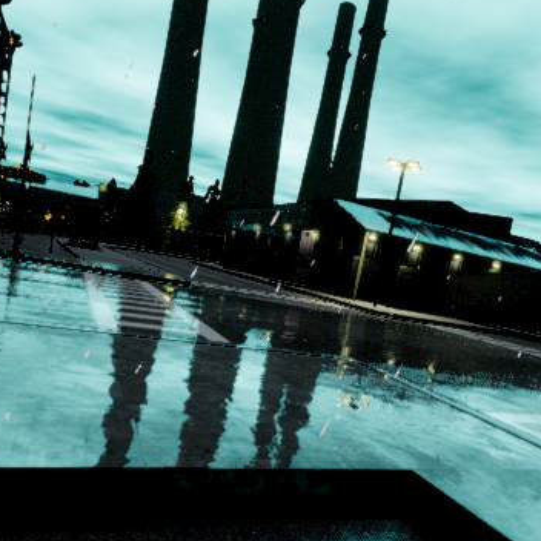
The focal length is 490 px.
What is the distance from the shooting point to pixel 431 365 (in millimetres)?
13129

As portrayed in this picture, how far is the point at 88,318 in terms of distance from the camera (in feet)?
35.3

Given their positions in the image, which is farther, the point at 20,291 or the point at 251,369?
the point at 20,291

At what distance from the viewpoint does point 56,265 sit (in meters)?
22.2

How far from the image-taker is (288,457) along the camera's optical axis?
13.8 ft

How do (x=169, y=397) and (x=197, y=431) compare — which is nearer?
(x=197, y=431)

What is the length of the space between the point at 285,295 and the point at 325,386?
82.0ft

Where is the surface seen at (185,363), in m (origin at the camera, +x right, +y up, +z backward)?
(-1.24, -1.38, -7.05)

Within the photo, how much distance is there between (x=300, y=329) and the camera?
51.5 feet

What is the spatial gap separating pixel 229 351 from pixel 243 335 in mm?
3738

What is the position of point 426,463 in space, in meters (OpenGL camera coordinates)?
(1.53, -1.91, -4.65)

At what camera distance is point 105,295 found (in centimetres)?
1529

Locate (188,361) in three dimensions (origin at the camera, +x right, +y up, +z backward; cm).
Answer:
(-122, -139, -718)

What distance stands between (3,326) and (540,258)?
5104 cm

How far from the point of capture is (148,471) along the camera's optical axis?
3518mm

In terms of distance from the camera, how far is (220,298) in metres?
21.5

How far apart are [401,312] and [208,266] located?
103 feet

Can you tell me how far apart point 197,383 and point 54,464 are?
284 centimetres

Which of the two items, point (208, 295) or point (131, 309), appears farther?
point (208, 295)

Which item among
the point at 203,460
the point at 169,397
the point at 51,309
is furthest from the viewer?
the point at 51,309

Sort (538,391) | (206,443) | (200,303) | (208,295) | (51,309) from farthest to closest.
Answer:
(208,295) → (200,303) → (538,391) → (51,309) → (206,443)

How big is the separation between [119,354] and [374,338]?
38.0 ft

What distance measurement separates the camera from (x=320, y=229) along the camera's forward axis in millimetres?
43846
